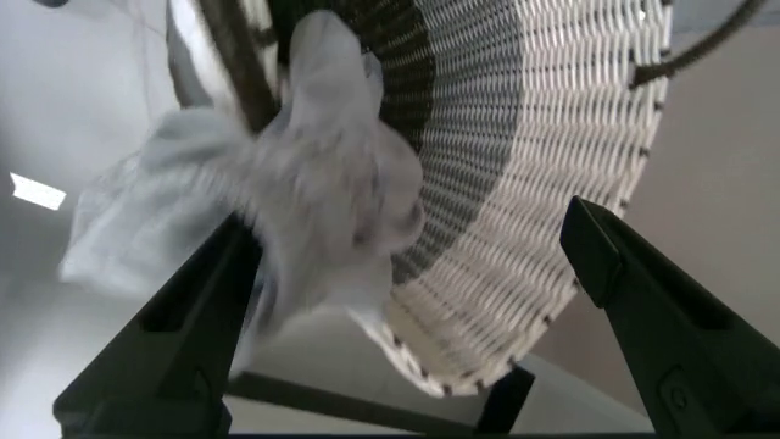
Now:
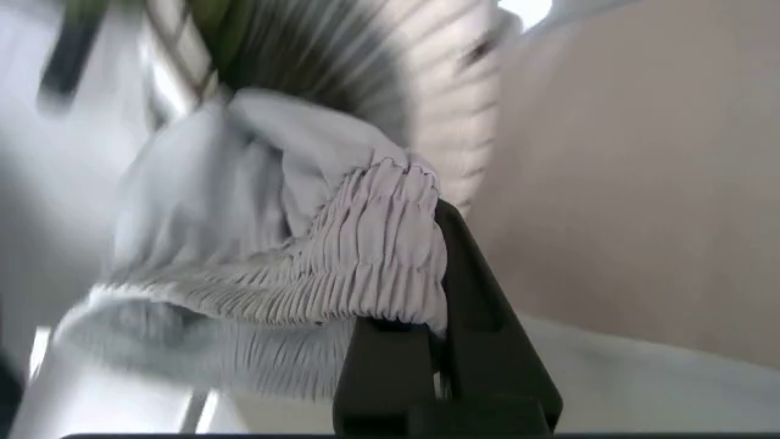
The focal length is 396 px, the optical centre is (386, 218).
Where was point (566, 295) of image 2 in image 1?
[612, 360]
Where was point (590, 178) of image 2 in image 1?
[672, 232]
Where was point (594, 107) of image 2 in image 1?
[696, 148]
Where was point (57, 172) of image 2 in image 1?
[34, 99]
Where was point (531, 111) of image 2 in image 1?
hidden
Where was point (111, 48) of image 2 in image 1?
out of view
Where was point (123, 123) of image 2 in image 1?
[132, 51]
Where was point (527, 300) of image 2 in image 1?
[562, 352]
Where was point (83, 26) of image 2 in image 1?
out of view
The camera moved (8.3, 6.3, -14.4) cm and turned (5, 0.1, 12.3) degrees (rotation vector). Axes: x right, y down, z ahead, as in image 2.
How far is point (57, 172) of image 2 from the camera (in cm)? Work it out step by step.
Same point in image 1: (34, 99)
Lens distortion: small
Without the rotation = (34, 99) rotated by (-5, -0.1, -12.3) degrees = (24, 211)
Disparity in y = 211 - 172 = 39 px
Pixels from centre = 211 - 218 = -7 px
Depth = (focal length · move down - pixels from centre · move ahead) / disparity = (396 · 6.3 - (-7) · (-14.4)) / 39 = (2494.8 - 100.8) / 39 = 2394 / 39 = 61.4 cm
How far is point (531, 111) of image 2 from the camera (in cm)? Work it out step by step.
Same point in image 1: hidden, so can't triangulate
Depth by eye ≈ 104.7 cm
